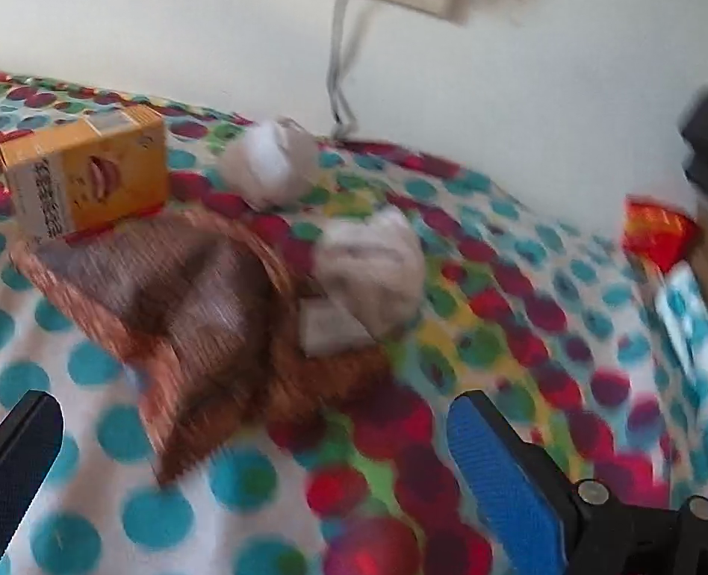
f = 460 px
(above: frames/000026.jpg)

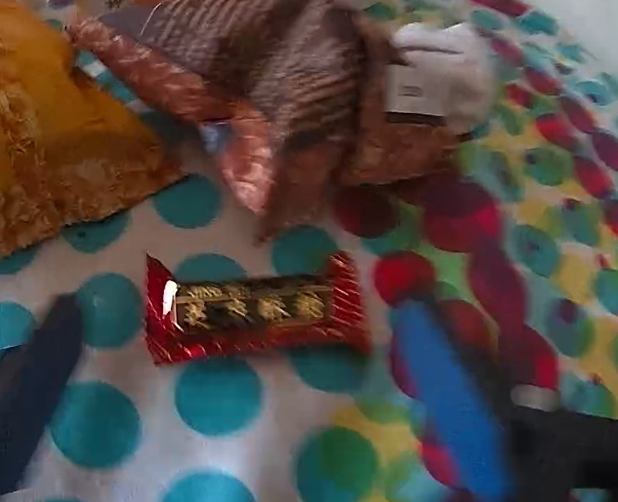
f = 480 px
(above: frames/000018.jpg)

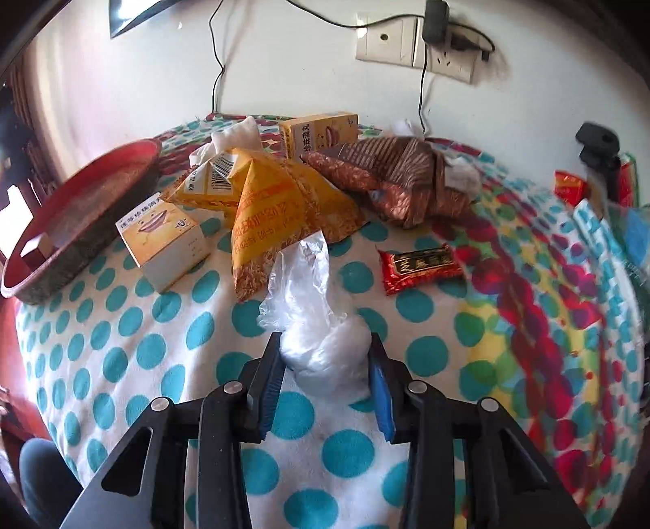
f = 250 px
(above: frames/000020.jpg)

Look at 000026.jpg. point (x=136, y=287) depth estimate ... 13 centimeters.
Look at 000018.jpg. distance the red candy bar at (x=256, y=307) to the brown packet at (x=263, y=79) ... 7 centimeters.
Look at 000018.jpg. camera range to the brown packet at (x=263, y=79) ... 13 centimeters.
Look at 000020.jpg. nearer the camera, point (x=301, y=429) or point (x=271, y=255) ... Point (x=301, y=429).
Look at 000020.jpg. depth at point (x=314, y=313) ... 10 centimeters.
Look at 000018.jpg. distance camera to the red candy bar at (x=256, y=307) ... 12 centimeters.
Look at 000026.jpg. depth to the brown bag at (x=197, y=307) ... 13 centimeters.
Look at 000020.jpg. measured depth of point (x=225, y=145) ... 20 centimeters.
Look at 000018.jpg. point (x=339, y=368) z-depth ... 14 centimeters.
